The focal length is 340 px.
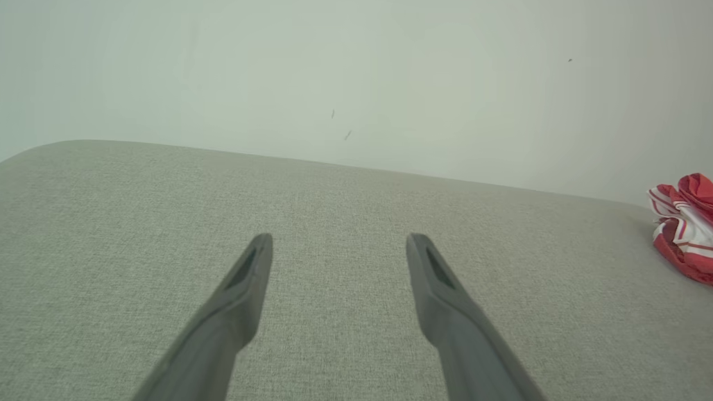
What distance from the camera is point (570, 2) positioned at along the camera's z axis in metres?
0.564

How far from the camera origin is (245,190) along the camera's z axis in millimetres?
358

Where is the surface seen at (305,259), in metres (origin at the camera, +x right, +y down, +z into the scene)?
(-0.043, 0.049, 0.276)

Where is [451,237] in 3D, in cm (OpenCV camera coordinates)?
(9.8, 3.8, 34.4)

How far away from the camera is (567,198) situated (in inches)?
20.74

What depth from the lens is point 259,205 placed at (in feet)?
1.103

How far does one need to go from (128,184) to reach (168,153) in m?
0.096

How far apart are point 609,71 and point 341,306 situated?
0.680 metres

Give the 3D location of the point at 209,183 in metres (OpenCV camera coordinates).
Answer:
(-0.162, -0.019, 0.359)

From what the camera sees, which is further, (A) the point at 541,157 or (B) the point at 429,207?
(A) the point at 541,157

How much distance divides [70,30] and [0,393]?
52.8 cm

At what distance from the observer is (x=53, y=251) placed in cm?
23.3

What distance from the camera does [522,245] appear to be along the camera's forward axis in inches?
14.14

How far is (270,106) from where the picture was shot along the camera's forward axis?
0.565m

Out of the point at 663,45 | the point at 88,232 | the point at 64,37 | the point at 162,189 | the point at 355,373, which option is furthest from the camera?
the point at 663,45

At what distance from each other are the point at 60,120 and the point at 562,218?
775 mm

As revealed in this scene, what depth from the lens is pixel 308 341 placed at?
212mm

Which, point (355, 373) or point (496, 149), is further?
point (496, 149)

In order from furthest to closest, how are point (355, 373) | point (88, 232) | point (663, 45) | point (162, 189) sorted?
point (663, 45), point (162, 189), point (88, 232), point (355, 373)

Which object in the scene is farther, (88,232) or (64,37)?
(64,37)

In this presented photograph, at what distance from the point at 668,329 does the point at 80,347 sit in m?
0.463

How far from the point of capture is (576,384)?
0.225 m

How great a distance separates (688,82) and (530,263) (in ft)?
2.091
